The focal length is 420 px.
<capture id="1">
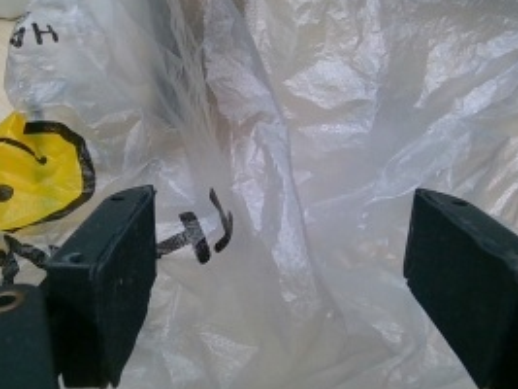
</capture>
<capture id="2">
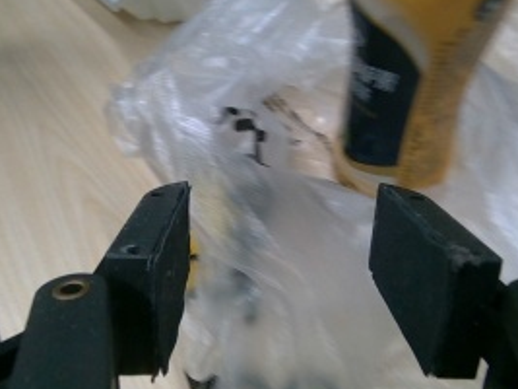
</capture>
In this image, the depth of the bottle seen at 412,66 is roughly 155 mm.
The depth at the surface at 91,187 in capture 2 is 255 mm.
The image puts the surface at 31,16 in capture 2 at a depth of 381 mm.
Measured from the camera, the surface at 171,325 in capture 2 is 82 mm away.
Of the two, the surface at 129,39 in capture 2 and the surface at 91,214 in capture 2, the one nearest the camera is the surface at 91,214 in capture 2.
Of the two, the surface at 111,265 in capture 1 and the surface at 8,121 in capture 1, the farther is the surface at 8,121 in capture 1.
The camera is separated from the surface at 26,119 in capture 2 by 297 mm.
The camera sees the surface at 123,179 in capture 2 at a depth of 255 mm.
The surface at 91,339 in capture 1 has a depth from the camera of 69 mm.
